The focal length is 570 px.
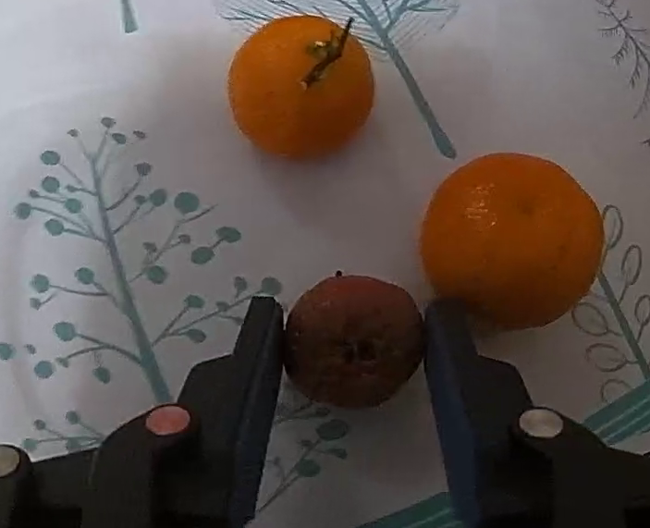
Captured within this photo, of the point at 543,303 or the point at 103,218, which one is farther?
the point at 103,218

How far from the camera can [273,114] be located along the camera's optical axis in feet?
0.45

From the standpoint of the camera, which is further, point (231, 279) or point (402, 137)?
point (402, 137)

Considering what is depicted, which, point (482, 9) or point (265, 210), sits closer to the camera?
point (265, 210)

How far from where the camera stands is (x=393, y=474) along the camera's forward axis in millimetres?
135

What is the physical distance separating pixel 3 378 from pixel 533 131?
0.576 ft

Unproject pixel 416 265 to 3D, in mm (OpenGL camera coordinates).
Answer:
(25, -1, -155)

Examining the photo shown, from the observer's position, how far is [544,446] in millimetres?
76

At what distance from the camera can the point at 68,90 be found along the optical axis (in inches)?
6.27

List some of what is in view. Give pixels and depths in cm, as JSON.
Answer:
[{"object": "wrinkled brown fruit", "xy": [352, 342], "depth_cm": 11.6}]

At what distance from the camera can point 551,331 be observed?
0.502 ft

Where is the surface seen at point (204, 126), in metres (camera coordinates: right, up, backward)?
(-0.036, 0.040, -0.161)

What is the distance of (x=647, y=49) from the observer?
0.20 m

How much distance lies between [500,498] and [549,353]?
8.8cm

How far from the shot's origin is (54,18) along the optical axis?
0.17 metres

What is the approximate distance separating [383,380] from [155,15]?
139 mm

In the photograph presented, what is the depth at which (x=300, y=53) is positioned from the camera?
0.13m

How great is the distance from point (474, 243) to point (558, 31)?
0.12m
